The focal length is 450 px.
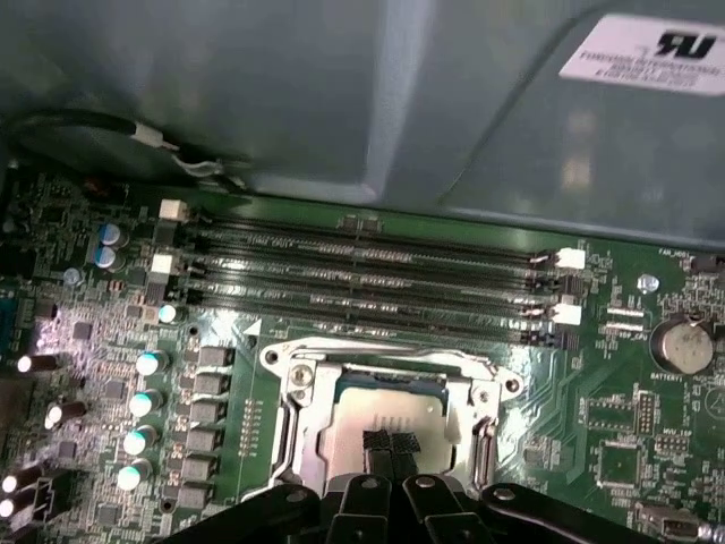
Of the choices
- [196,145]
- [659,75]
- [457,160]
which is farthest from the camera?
[196,145]

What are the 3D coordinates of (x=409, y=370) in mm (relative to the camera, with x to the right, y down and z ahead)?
(18, 35, 172)

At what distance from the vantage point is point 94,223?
0.584ft

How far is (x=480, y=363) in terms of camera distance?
0.174 m

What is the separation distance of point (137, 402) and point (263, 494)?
8.1 cm

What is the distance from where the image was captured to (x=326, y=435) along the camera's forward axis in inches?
6.53

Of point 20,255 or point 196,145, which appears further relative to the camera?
point 20,255

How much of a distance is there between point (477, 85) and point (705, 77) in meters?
0.038

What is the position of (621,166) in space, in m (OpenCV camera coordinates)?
(0.068, -0.029, 0.117)

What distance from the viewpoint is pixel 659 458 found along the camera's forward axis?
0.174 metres

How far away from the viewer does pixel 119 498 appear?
168mm

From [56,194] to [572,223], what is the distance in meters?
0.206

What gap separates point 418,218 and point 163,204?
0.096 metres

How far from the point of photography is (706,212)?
14.4 centimetres

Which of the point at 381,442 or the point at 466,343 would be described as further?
the point at 466,343

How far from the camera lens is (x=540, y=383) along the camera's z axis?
0.576 ft

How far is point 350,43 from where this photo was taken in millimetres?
84

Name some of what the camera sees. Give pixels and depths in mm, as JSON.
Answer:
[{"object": "green motherboard", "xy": [616, 453], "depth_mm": 174}, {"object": "cpu", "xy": [385, 410], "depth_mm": 165}]
